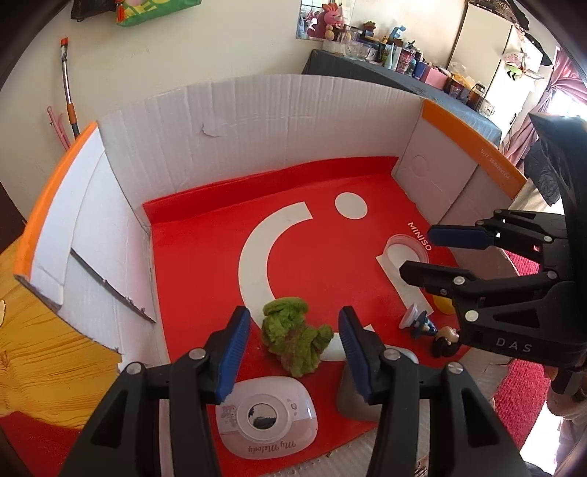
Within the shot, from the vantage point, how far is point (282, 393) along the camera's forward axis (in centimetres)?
9.4

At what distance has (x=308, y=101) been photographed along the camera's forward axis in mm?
142

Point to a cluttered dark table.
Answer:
(404, 73)

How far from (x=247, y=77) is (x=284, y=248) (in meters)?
0.129

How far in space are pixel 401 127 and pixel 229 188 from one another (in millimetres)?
178

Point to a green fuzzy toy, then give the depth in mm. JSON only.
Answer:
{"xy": [294, 334], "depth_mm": 112}

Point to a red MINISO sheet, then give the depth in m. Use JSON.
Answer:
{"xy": [206, 264], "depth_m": 0.156}

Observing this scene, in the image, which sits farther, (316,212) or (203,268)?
(316,212)

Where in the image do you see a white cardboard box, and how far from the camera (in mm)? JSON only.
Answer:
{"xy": [239, 121], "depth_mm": 135}

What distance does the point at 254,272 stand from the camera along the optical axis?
0.158m

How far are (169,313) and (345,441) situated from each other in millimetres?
141

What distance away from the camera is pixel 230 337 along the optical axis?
89 millimetres

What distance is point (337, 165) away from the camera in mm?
201

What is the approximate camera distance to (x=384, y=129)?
181mm

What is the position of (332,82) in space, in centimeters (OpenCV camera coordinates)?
(2.9, -13.0, 13.2)

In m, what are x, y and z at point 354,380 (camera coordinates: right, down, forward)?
(0.025, 0.051, 0.079)

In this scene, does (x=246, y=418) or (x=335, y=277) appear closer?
(x=246, y=418)

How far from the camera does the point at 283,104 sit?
0.137m

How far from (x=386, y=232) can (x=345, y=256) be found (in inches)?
2.05

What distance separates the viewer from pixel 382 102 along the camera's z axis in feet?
0.509

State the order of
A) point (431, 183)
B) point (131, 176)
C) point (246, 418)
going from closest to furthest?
1. point (246, 418)
2. point (131, 176)
3. point (431, 183)
